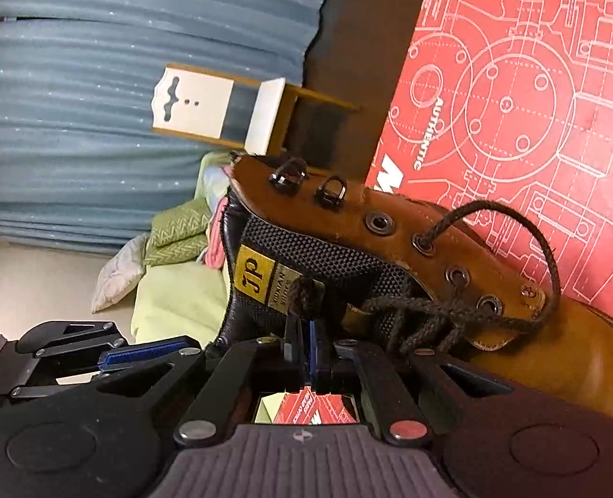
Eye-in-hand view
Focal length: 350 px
Query: Estimate how far the curtain located at (93, 66) lies from the small chair located at (222, 109) in the physical scene.
Result: 3.1 ft
Query: Looking at this photo, what's the depth of the curtain located at (93, 66)?
Result: 5.6 ft
Query: Give me the range from the camera to the small chair located at (222, 109).
Result: 5.7 ft
